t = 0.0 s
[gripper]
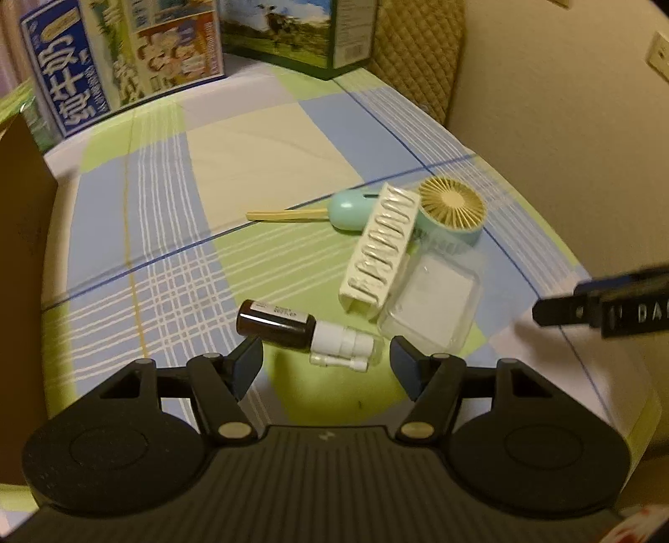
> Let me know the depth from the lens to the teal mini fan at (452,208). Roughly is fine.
Approx. 0.22 m.
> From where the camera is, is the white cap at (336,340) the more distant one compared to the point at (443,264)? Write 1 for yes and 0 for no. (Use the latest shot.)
0
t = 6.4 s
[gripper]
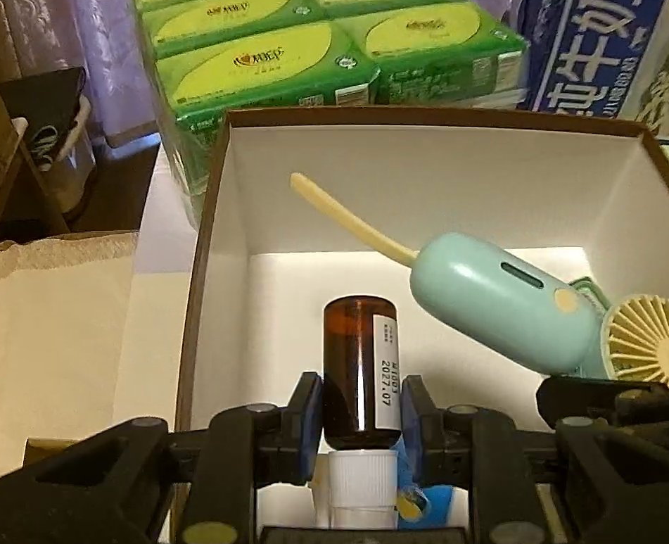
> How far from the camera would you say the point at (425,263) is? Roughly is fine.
Approx. 0.16 m.
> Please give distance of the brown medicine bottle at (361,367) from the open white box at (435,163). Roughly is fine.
Approx. 0.16 m.
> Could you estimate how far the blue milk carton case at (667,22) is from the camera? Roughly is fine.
Approx. 0.31 m.
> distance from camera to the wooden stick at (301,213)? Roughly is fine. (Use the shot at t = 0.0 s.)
Approx. 0.24 m.
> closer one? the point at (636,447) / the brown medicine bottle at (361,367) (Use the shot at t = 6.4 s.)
The point at (636,447).
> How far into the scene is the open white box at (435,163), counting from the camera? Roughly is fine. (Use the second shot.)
Approx. 0.27 m.
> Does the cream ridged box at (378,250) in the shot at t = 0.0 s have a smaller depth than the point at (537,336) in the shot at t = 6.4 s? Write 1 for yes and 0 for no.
0
